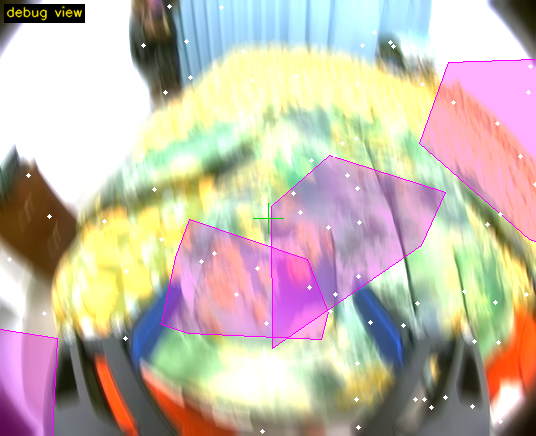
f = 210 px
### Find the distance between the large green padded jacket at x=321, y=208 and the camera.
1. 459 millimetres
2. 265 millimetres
2

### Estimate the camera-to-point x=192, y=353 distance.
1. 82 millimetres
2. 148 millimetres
2

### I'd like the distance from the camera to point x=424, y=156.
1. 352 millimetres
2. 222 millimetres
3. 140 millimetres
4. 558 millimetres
1

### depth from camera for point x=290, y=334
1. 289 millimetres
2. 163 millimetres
2

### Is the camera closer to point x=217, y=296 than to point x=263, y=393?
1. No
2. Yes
1

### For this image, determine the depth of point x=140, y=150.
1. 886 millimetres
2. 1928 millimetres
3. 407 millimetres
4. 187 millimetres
3

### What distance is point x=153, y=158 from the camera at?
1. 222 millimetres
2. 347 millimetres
2

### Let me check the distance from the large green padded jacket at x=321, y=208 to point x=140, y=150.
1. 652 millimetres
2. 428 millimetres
2

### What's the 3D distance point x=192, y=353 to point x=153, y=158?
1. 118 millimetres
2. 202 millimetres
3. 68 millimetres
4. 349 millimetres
4

